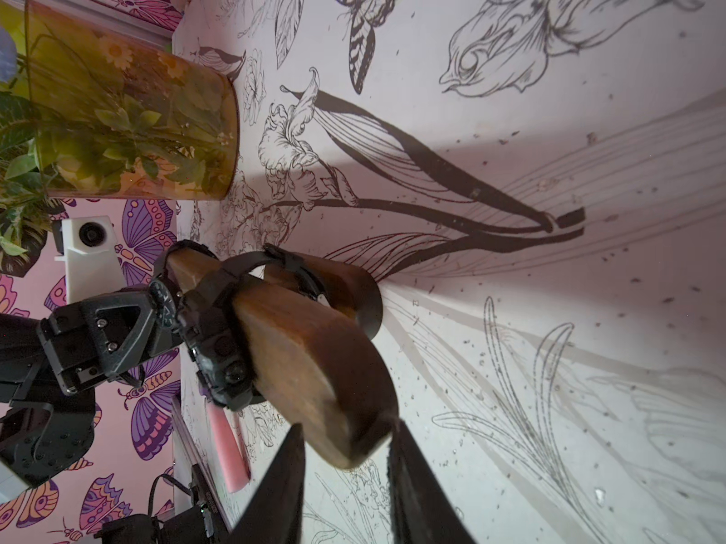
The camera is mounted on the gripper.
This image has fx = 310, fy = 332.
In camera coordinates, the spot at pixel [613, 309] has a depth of 111 millimeters.
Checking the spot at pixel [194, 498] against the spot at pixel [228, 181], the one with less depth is the spot at pixel [228, 181].
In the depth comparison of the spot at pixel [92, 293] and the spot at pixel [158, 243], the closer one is the spot at pixel [92, 293].
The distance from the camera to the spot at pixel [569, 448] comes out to 124 millimeters.
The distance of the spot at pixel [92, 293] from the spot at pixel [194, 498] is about 433 millimeters.
